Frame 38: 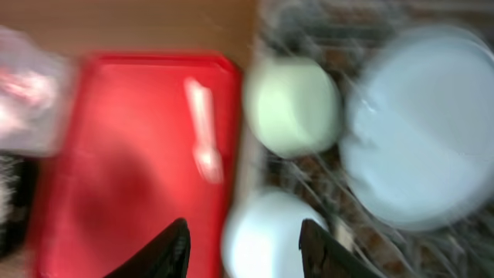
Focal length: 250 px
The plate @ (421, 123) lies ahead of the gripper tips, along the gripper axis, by 16.0cm.
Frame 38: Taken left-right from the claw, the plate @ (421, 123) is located 17.4cm right.
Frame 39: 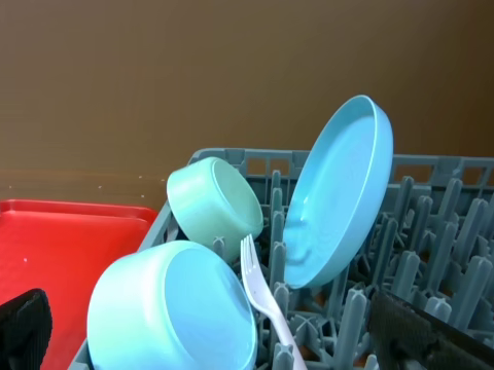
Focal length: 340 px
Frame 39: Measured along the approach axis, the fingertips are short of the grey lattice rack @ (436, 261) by 20.0cm.
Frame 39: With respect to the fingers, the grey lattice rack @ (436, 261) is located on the right.
